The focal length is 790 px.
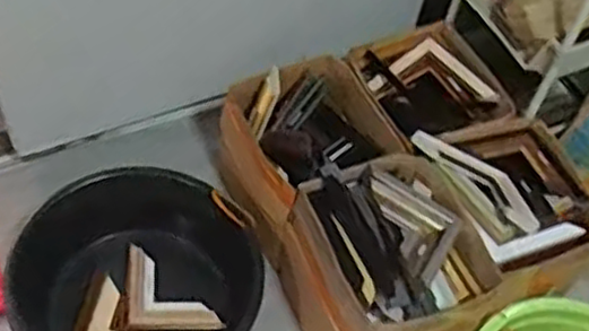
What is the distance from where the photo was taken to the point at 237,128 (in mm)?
1616

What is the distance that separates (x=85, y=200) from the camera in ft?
5.094

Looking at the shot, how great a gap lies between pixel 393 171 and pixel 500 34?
16.84 inches

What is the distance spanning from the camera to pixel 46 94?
1.636m

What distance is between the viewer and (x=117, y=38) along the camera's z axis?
1.617m

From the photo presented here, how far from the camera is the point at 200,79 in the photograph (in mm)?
1793

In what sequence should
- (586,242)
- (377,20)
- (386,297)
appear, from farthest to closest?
(377,20) → (586,242) → (386,297)

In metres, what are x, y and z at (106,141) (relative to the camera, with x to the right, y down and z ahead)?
(-0.417, -0.053, 1.733)

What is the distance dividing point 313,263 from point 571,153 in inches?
25.98

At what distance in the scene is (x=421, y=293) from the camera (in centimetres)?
130.7

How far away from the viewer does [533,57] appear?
1.582m

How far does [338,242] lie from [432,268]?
0.171 m

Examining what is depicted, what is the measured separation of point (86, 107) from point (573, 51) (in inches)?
39.21

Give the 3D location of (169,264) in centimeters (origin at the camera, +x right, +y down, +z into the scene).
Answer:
(-25.4, 20.1, 157.6)

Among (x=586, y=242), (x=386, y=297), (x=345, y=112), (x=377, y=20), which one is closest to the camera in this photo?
(x=386, y=297)

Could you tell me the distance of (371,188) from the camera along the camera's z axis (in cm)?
140.1

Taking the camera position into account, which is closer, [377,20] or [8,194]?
[8,194]

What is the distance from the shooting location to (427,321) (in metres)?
1.307

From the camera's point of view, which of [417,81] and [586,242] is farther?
[417,81]

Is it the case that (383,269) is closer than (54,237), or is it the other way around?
(383,269)

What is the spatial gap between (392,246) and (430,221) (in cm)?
8.4

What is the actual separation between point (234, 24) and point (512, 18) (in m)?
0.572

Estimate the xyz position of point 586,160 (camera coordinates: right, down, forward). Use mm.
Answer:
(608, -8, 1701)
